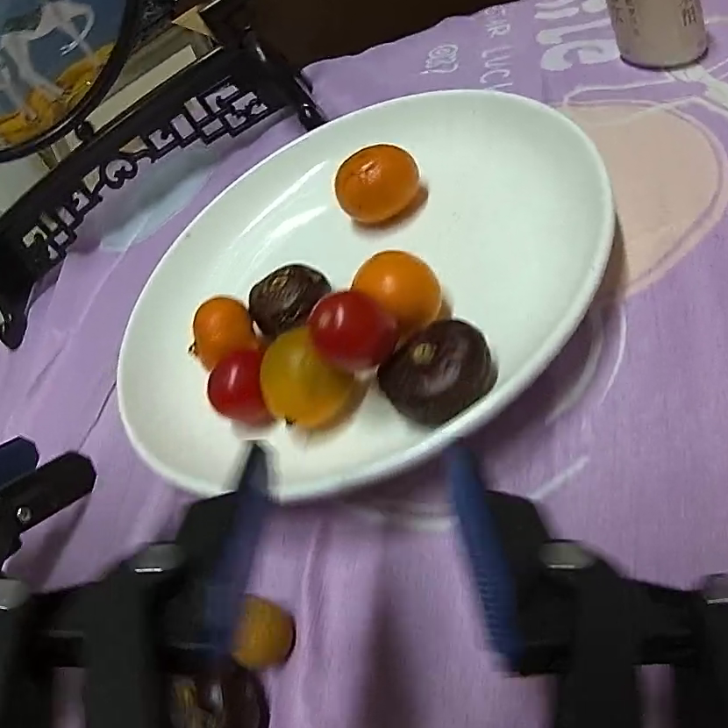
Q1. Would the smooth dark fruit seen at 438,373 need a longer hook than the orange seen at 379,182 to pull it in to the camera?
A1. No

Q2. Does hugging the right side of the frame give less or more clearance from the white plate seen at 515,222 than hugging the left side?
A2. Less

